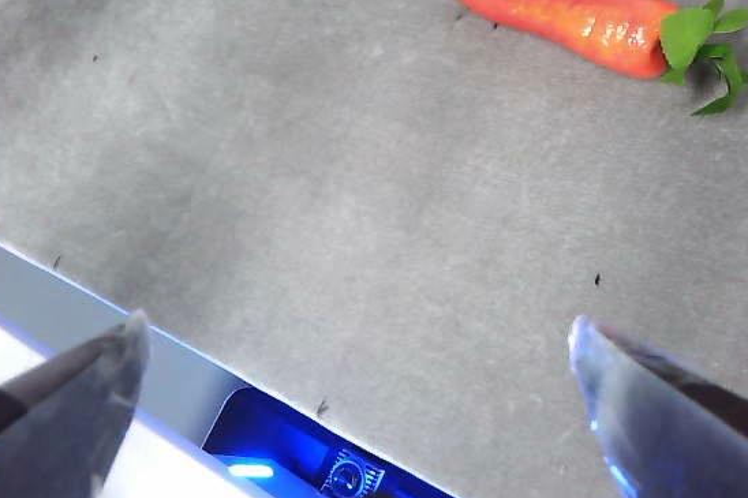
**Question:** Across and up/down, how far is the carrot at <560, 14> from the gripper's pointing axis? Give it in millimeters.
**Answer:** right 106, up 53

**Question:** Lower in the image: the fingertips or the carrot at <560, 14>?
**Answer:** the fingertips

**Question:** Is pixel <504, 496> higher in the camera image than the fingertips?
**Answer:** no

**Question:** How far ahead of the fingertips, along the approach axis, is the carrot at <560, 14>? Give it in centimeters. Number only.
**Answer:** 23.5

